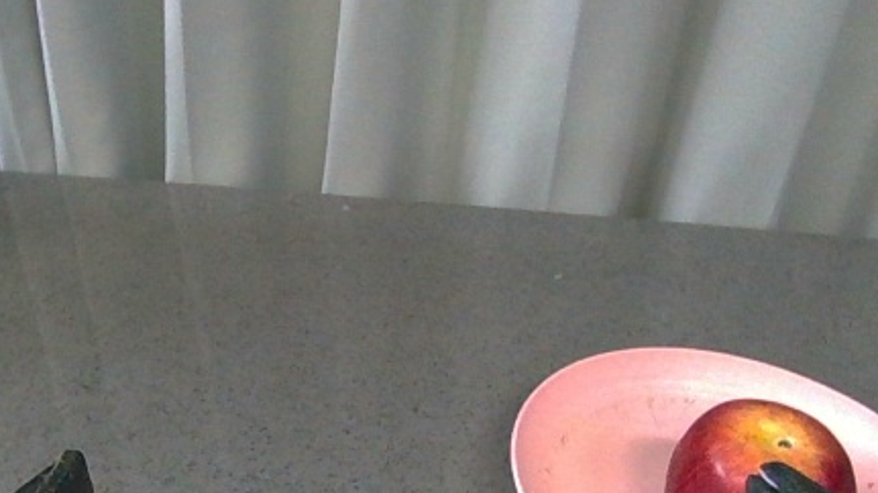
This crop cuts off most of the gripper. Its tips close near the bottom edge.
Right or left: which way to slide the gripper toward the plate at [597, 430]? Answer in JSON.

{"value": "right"}

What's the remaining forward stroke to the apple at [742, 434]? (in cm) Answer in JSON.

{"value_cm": 21.3}

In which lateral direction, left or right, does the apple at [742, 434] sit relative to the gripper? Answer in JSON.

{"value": "right"}

